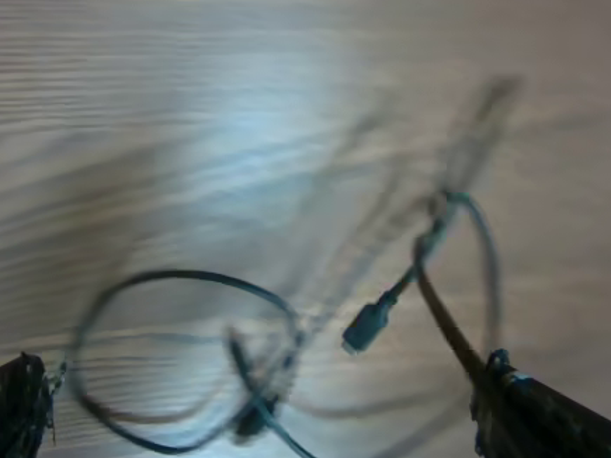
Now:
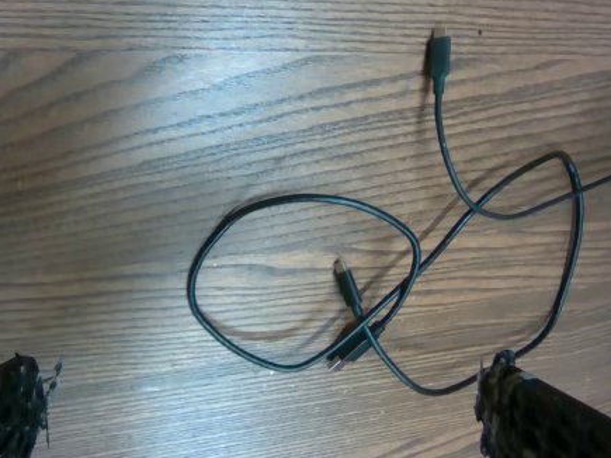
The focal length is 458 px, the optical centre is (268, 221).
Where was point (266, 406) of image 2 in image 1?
out of view
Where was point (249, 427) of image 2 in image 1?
out of view
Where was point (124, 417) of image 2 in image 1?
out of view
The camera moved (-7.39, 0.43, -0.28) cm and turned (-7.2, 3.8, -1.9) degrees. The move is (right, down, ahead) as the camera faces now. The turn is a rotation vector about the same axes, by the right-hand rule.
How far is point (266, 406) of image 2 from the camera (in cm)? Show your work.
Same point in image 1: out of view, so can't triangulate
Depth ≈ 31.2 cm
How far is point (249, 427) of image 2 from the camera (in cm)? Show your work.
Same point in image 1: out of view, so can't triangulate
Depth ≈ 31.2 cm
